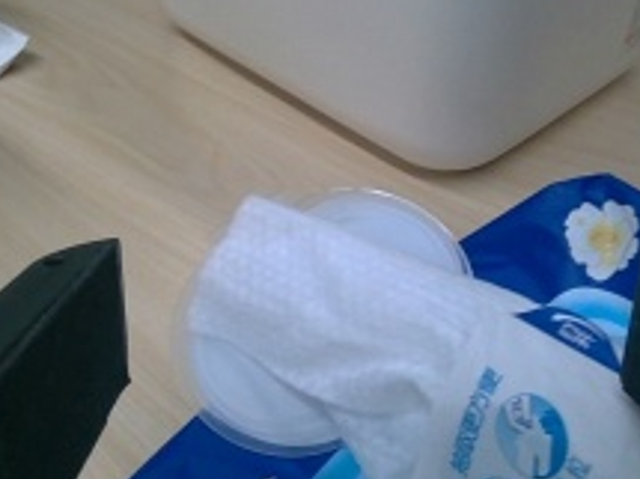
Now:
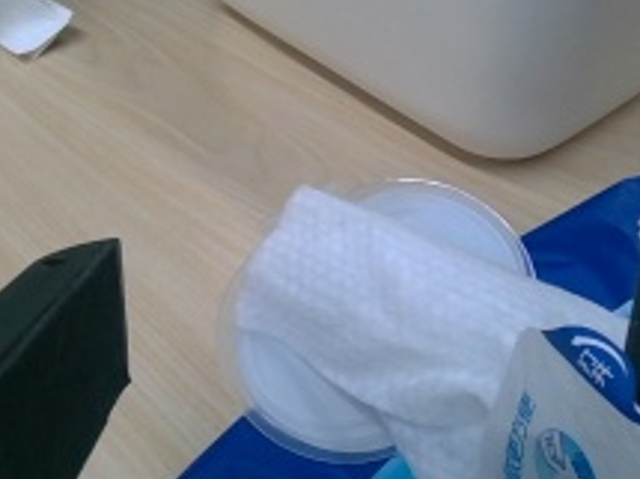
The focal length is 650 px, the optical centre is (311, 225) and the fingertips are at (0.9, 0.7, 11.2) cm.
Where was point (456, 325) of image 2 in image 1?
[394, 318]
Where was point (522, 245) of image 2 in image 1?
[460, 247]
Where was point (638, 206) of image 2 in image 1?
[564, 208]
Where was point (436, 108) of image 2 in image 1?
[382, 124]
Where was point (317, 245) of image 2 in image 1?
[264, 250]
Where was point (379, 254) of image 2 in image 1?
[322, 256]
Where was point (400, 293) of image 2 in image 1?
[342, 291]
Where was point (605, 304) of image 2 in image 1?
[536, 299]
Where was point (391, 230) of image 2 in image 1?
[334, 235]
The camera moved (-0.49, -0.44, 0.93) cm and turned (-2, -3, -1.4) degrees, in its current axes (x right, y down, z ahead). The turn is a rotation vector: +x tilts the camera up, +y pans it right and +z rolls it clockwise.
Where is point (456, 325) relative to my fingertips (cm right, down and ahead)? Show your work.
Match in image 1: (394, 318)
Lens distortion: small
Corrected for the turn = (394, 318) rotated by (2, 3, 1.4) degrees = (426, 298)
Parallax in x = 426 - 456 = -30 px
Pixels from centre = 426 - 311 = 115 px
Depth = (focal length * move right - pixels from centre * move ahead) / parallax = (650 * (-0.49) - 115 * 0.93) / (-30) = (-318.5 - 106.95) / (-30) = -425.45 / (-30) = 14.2 cm
Right of the camera = (x - centre x) * depth / focal length = (456 - 311) * 14.2 / 650 = 3.2 cm
Down from the camera = (y - centre y) * depth / focal length = (325 - 225) * 14.2 / 650 = 2.2 cm
Offset = (right, down, depth) - fingertips = (3.2, 2.2, 14.2) - (0.9, 0.7, 11.2) = (2.3, 1.5, 3.0) cm
Between the fingers? no
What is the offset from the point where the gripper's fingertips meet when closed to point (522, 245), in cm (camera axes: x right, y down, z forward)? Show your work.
Match in image 1: (460, 247)
Lens distortion: small
Corrected for the turn = (460, 247) rotated by (2, 3, 1.4) degrees = (496, 229)
Parallax in x = 496 - 522 = -26 px
Pixels from centre = 496 - 311 = 185 px
Depth = (focal length * move right - pixels from centre * move ahead) / parallax = (650 * (-0.49) - 185 * 0.93) / (-26) = (-318.5 - 172.05) / (-26) = -490.55 / (-26) = 18.9 cm
Right of the camera = (x - centre x) * depth / focal length = (522 - 311) * 18.9 / 650 = 6.1 cm
Down from the camera = (y - centre y) * depth / focal length = (245 - 225) * 18.9 / 650 = 0.6 cm
Offset = (right, down, depth) - fingertips = (6.1, 0.6, 18.9) - (0.9, 0.7, 11.2) = (5.2, -0.1, 7.7) cm
Between the fingers? no
